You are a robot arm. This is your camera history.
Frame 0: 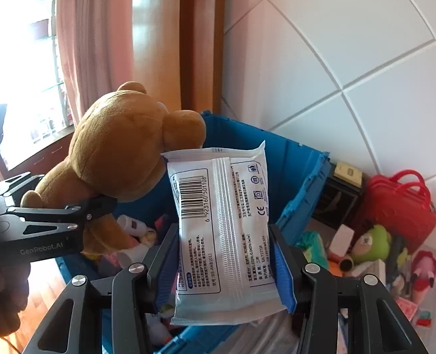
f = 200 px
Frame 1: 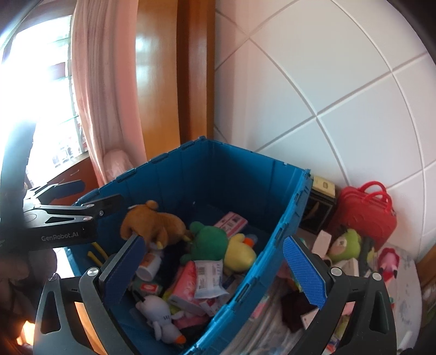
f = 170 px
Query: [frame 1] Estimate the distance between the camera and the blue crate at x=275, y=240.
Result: 24.3 centimetres
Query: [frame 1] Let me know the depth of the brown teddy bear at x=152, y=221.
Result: 38.9 centimetres
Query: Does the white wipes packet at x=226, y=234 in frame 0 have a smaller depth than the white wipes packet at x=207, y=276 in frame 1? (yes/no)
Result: yes
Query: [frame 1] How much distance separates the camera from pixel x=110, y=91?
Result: 101.9 centimetres
